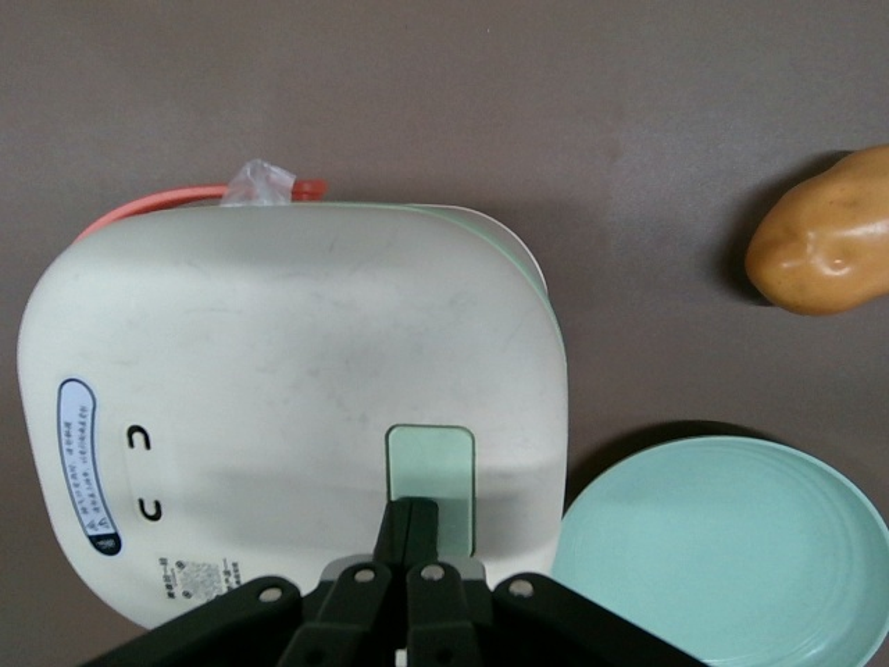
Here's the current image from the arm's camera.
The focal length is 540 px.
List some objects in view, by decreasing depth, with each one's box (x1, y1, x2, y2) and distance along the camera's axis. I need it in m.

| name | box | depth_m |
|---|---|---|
| light green plate | [553, 436, 889, 667] | 0.331 |
| yellow potato | [746, 145, 889, 315] | 0.243 |
| red plastic object | [75, 179, 328, 242] | 0.182 |
| clear plastic bag | [219, 158, 296, 206] | 0.168 |

